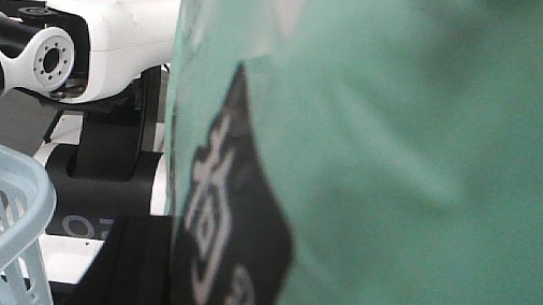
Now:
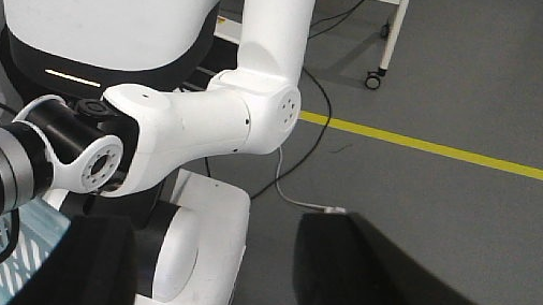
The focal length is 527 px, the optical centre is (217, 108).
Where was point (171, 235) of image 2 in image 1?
[158, 180]
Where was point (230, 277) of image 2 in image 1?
hidden
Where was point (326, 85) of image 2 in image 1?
hidden
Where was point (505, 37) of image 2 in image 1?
out of view
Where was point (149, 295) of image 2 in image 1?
hidden
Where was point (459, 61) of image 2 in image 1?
out of view
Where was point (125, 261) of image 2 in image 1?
on the gripper
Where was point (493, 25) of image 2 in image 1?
out of view
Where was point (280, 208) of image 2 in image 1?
hidden
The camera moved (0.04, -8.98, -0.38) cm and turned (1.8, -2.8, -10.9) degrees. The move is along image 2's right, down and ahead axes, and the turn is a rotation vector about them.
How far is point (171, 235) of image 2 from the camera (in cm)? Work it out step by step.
In image 1: (158, 180)
Lens distortion: small
Without the rotation = (158, 180) rotated by (-1.8, 2.8, 10.9) degrees = (170, 186)
Shift in y = 186 − 235 = -49 px
Pixels from centre = 186 − 108 = 78 px
Depth = (focal length × move down − pixels from centre × move ahead) / shift = (527 × (-8.98) − 78 × (-0.38)) / (-49) = (-4732.46 − (-29.64)) / (-49) = -4702.82 / (-49) = 96.0 cm
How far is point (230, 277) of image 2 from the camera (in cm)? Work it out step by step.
In image 1: hidden, so can't triangulate
Estimated depth ≈ 110.1 cm
